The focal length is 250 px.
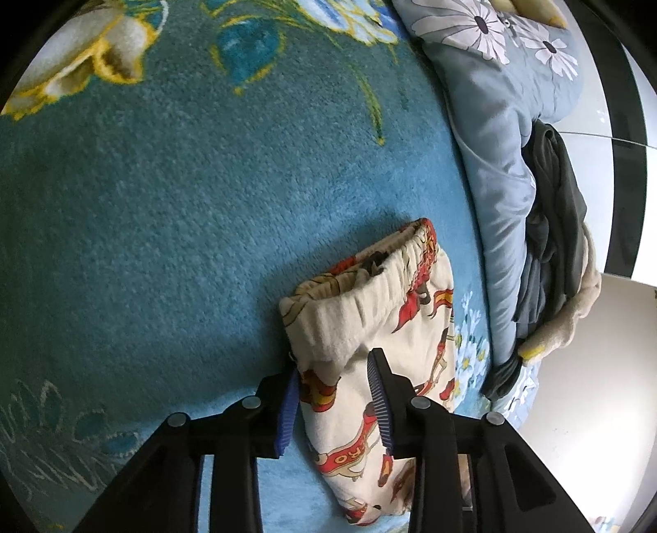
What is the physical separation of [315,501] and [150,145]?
242 mm

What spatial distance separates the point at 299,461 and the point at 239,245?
12.9cm

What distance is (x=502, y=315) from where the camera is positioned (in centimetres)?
30.3

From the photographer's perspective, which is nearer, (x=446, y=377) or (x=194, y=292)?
(x=194, y=292)

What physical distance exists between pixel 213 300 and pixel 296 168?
0.217 feet

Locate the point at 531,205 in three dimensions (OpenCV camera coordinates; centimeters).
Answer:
(23.6, -9.7, 21.7)

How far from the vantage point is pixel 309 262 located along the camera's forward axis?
0.113 m

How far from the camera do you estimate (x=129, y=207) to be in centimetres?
6.1

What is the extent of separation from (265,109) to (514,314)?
394mm

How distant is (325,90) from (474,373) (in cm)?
41.1

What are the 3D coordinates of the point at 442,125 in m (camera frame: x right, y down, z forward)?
(0.100, -0.148, 0.178)

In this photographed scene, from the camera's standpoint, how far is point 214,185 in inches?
3.17

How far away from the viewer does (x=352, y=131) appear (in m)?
0.117

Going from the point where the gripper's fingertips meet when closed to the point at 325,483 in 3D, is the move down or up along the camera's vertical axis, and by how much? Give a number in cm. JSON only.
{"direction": "down", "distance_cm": 11.4}

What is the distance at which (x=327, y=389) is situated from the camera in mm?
106

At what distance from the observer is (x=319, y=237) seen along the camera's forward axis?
0.115 meters

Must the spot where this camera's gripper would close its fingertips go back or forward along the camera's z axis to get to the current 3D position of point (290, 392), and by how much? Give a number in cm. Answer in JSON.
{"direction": "back", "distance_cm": 4.2}

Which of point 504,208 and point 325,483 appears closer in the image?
point 325,483

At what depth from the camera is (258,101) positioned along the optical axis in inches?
3.27

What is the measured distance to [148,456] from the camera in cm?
4.4

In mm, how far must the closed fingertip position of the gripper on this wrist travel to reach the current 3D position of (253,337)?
46

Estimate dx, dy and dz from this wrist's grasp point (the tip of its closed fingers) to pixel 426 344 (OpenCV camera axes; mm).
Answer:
(71, 9, 45)

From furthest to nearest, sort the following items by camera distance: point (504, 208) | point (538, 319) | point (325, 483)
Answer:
point (538, 319) → point (504, 208) → point (325, 483)

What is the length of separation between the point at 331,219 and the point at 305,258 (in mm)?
24

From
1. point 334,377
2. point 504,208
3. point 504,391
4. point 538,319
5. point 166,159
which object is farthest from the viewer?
point 504,391

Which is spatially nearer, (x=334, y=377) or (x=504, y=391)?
(x=334, y=377)

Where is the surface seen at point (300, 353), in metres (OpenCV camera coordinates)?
(-0.013, 0.027, 0.101)
